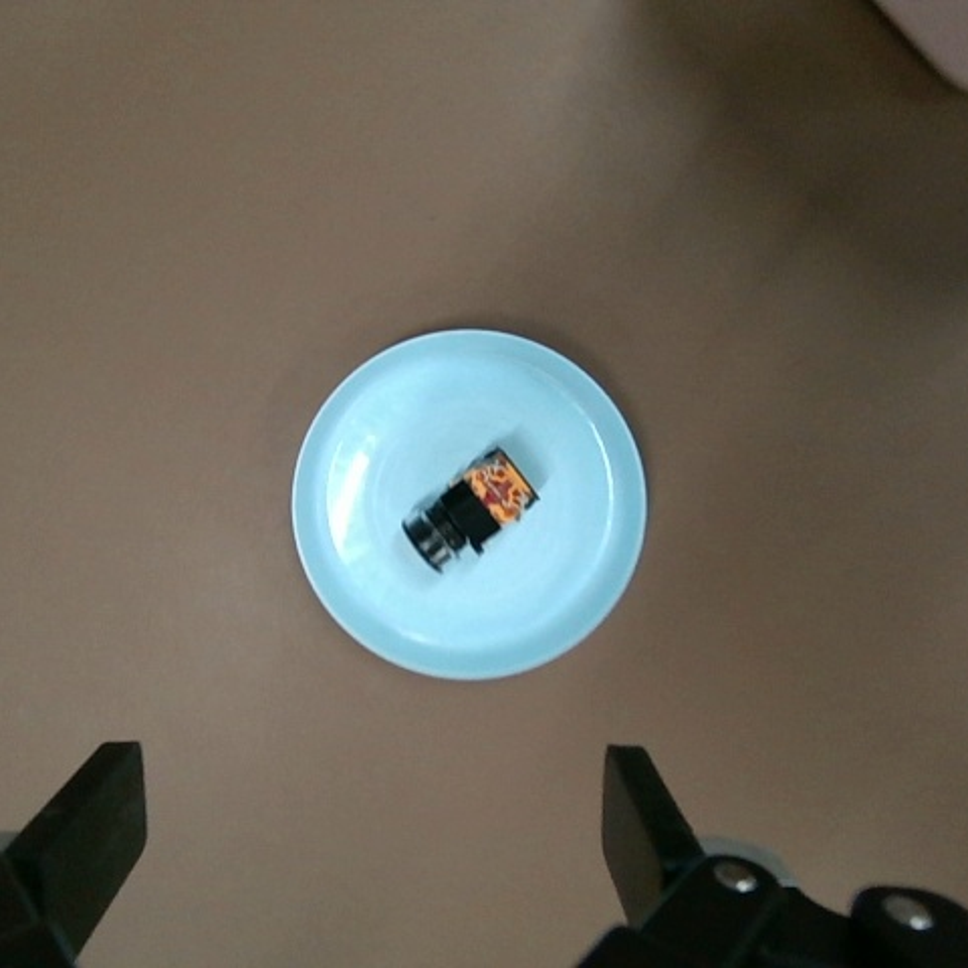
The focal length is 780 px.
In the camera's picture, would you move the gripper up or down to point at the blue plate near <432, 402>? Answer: Up.
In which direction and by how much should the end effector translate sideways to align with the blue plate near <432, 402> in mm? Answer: 15 millimetres to the right.
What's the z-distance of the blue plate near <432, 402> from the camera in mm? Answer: 415 millimetres.
